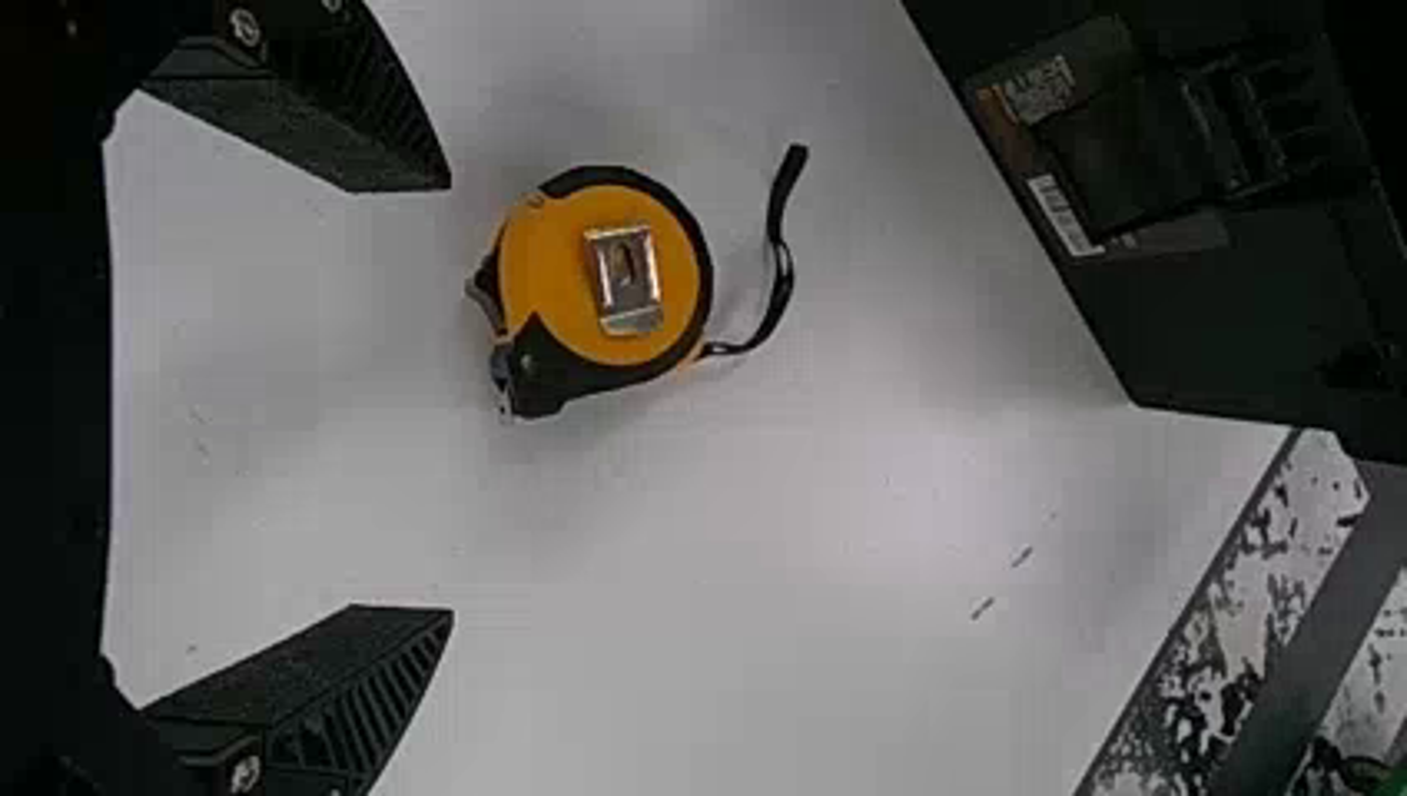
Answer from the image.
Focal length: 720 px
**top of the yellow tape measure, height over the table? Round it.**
4 cm

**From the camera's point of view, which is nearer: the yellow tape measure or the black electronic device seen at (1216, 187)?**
the yellow tape measure

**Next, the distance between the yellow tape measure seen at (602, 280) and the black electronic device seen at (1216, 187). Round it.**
23 cm

